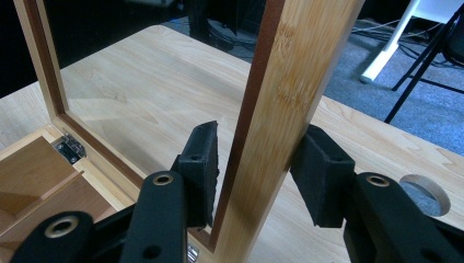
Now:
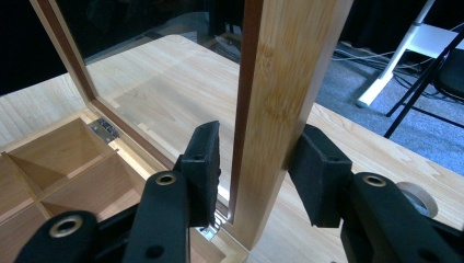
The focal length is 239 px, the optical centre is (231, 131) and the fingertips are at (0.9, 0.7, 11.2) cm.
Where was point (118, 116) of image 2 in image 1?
[87, 131]
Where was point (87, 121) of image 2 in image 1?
[50, 139]
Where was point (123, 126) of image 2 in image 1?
[92, 142]
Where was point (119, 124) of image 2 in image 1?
[89, 140]
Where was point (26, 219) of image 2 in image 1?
out of view
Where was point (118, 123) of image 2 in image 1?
[88, 138]
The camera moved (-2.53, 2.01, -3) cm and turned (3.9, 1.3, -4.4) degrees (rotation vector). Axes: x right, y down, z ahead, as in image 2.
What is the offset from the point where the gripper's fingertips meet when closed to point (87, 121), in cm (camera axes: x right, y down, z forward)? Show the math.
In image 1: (50, 139)
Lens distortion: small
Corrected for the turn = (50, 139) rotated by (-3.9, -1.3, 4.4) degrees = (40, 141)
Parallax in x = 40 − 87 = -47 px
Pixels from centre = 40 − 231 = -191 px
Depth = (focal length × move right − pixels from centre × move ahead) / parallax = (239 × (-2.53) − (-191) × (-3)) / (-47) = (-604.67 − 573) / (-47) = -1177.67 / (-47) = 25.1 cm
Right of the camera ≈ -15.4 cm
Down from the camera ≈ -1.1 cm
Offset = (right, down, depth) − fingertips = (-15.4, -1.1, 25.1) − (0.9, 0.7, 11.2) = (-16.3, -1.8, 13.9) cm
Would the fingertips close on that exact spot? no
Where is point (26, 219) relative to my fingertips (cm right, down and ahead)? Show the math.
In image 1: out of view, so can't triangulate
Estimated depth ≈ 18.4 cm
Right of the camera ≈ -16.0 cm
Down from the camera ≈ 6.9 cm
Offset = (right, down, depth) − fingertips = (-16.0, 6.9, 18.4) − (0.9, 0.7, 11.2) = (-16.9, 6.2, 7.2) cm
Would the fingertips close on that exact spot? no
